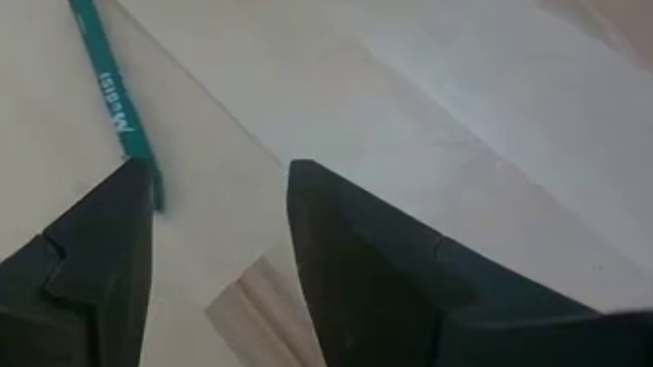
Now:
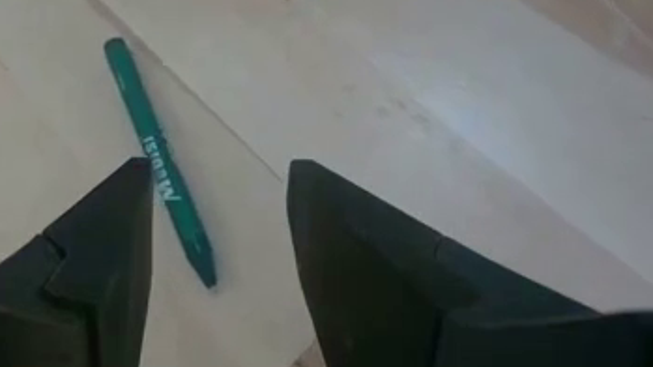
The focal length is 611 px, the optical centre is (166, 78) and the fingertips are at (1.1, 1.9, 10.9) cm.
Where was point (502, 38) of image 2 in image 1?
out of view
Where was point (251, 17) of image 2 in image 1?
out of view
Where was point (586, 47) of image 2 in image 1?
out of view
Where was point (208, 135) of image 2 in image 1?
[161, 71]
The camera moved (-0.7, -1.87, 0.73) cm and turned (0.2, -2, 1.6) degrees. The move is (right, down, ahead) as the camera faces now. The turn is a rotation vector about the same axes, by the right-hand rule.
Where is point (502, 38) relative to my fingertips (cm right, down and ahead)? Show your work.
Match in image 1: out of view, so can't triangulate
Estimated depth ≈ 17.6 cm
Right of the camera = (x - centre x) × depth / focal length = (502 - 166) × 17.6 / 611 = 9.7 cm
Down from the camera = (y - centre y) × depth / focal length = (38 - 78) × 17.6 / 611 = -1.2 cm
Offset = (right, down, depth) - fingertips = (9.7, -1.2, 17.6) - (1.1, 1.9, 10.9) = (8.6, -3.1, 6.7) cm
Would closing now pinch that exact spot? no
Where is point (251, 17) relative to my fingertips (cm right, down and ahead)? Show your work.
Match in image 1: out of view, so can't triangulate
Estimated depth ≈ 20.5 cm
Right of the camera = (x - centre x) × depth / focal length = (251 - 166) × 20.5 / 611 = 2.9 cm
Down from the camera = (y - centre y) × depth / focal length = (17 - 78) × 20.5 / 611 = -2.0 cm
Offset = (right, down, depth) - fingertips = (2.9, -2.0, 20.5) - (1.1, 1.9, 10.9) = (1.8, -3.9, 9.6) cm
Would closing now pinch that exact spot? no
